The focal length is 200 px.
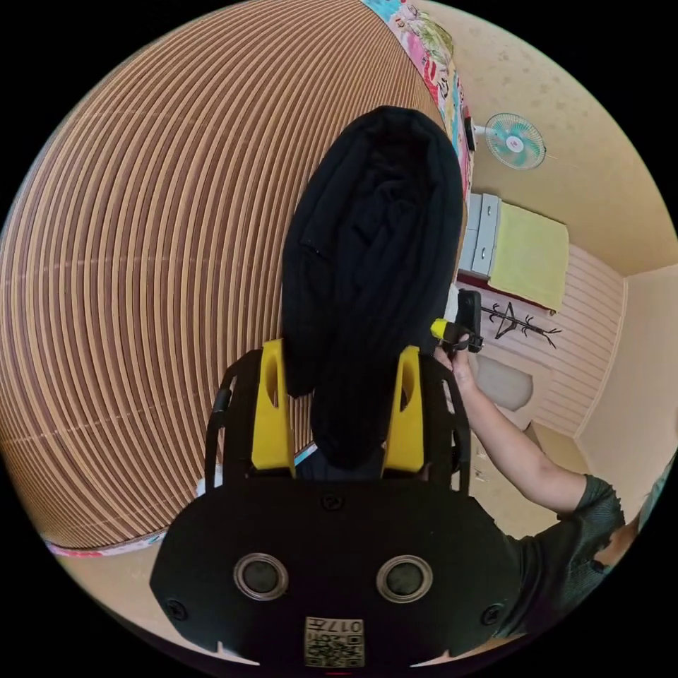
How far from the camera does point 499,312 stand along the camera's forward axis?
1.821 meters

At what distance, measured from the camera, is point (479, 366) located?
7.174 ft

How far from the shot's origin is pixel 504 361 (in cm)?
195.5

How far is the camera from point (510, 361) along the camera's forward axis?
6.225ft

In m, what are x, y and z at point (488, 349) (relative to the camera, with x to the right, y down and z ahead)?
(1.816, 0.047, 2.067)

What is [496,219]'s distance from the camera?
1.399m

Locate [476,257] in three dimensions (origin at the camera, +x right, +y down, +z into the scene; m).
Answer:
(1.342, -0.884, 1.594)

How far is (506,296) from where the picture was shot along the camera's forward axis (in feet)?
5.785

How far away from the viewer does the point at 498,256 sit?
1.535 m

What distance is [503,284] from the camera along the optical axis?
1577 millimetres

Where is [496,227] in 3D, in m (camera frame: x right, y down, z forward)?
(1.611, -1.237, 1.453)

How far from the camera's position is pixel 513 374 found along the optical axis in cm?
191.2
